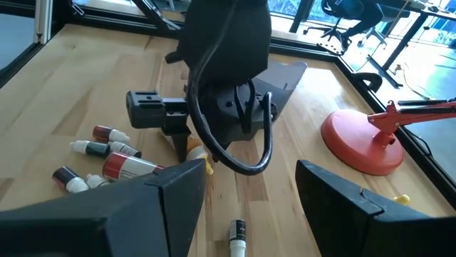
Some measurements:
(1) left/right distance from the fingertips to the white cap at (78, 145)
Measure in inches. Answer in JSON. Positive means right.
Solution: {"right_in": -8.3}
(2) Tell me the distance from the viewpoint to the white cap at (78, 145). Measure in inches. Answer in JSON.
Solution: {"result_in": 11.7}
